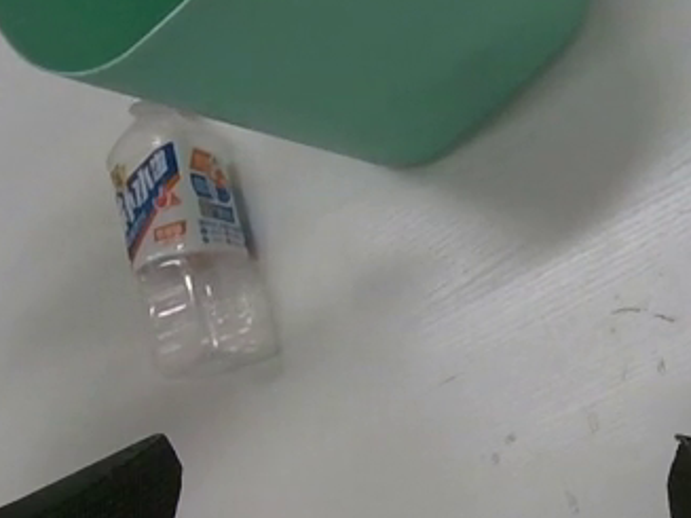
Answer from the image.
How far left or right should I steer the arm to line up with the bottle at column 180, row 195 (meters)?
0.165m left
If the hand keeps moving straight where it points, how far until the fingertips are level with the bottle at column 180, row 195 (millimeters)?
approximately 319mm
